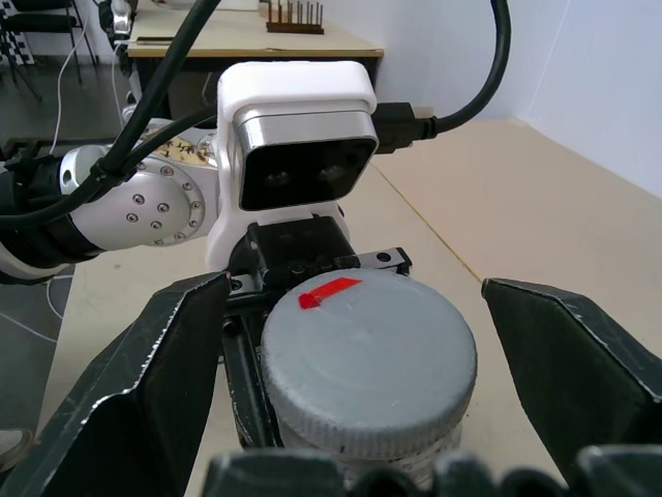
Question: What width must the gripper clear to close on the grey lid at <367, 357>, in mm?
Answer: 47 millimetres.

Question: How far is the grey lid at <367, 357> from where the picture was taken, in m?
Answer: 0.088 metres.

